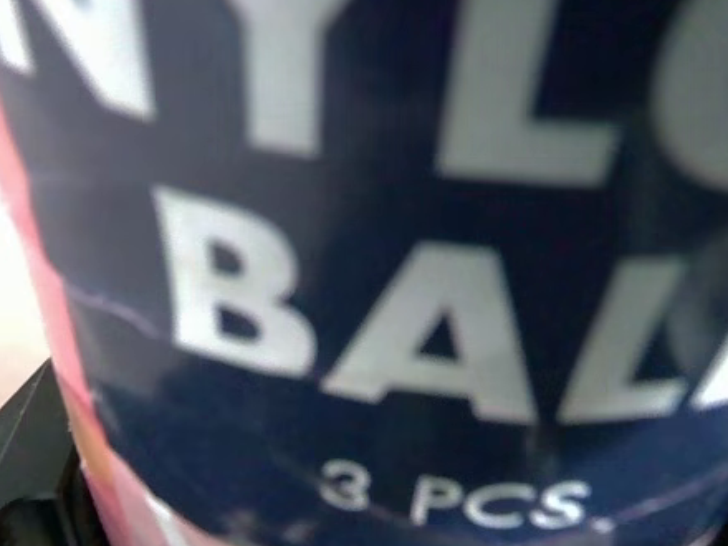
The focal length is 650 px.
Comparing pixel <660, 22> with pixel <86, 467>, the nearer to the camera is pixel <660, 22>.
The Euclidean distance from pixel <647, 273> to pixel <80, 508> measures 5 centimeters.
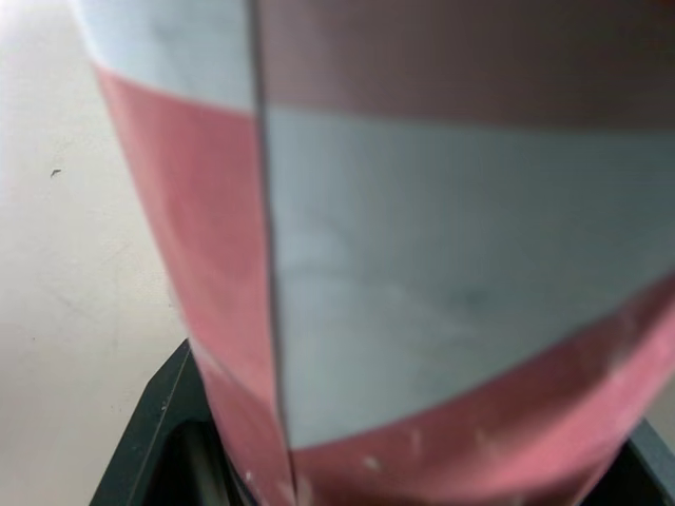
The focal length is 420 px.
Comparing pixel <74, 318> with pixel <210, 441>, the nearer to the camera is pixel <210, 441>.
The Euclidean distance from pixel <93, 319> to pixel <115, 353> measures 1 centimeter.
